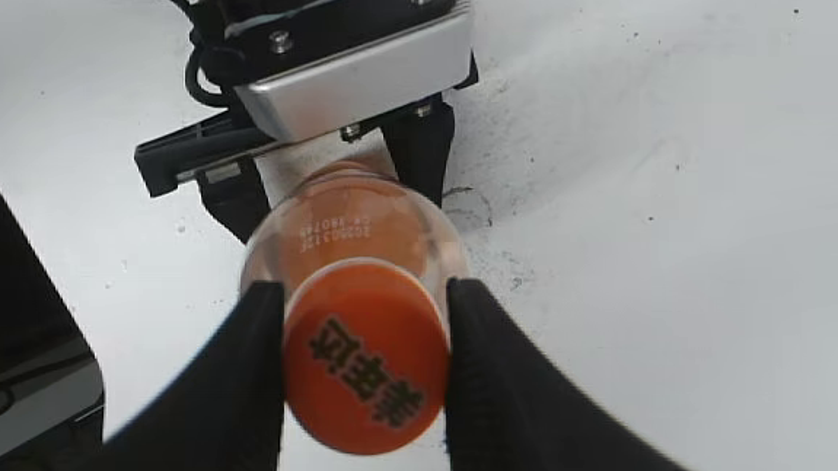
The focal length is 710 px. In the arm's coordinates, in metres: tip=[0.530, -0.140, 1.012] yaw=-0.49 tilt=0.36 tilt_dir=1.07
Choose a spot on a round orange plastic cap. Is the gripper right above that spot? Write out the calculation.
Round orange plastic cap: pixel (367, 363)
Spot straight below the gripper: (367, 341)
Gap right in the image ≈ 0.000 m
Gap up in the image ≈ -0.001 m
Image right, in the arm's axes = (cos(yaw), sin(yaw)) = (cos(-0.49), sin(-0.49)) = (0.882, -0.471)
Image up, in the arm's axes = (-sin(yaw), cos(yaw)) = (0.471, 0.882)
Move = gap right * image right + gap up * image up = 0.000 * (0.882, -0.471) + (-0.001) * (0.471, 0.882) = (0.000, -0.001) m
Target = tip + move = (0.530, -0.140) + (0.000, -0.001) = (0.530, -0.141) m
Length of the move = sqrt(0.000^2 + (-0.001)^2) = 0.001 m
Lined up (within 0.02 m)? 0.001 < 0.02, so yes
